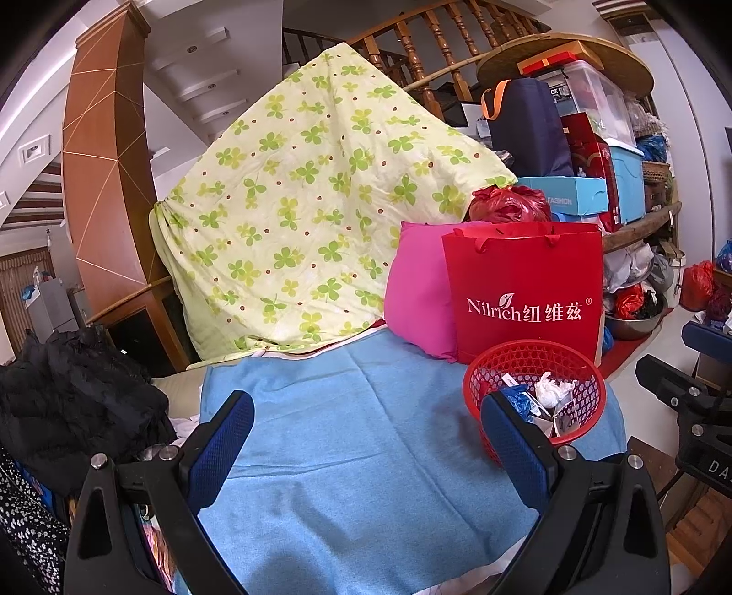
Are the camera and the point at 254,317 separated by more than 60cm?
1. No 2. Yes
2.
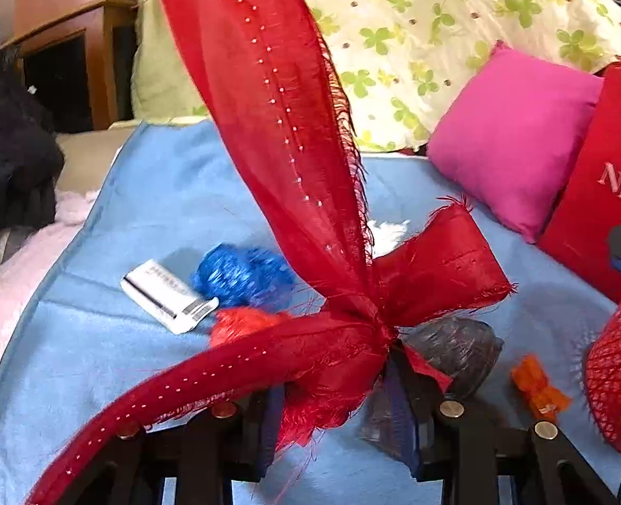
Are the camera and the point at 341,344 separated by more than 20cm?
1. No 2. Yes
1.
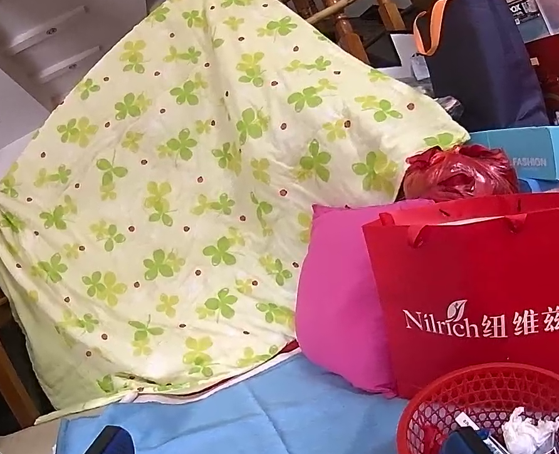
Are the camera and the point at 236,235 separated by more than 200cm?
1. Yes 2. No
2.
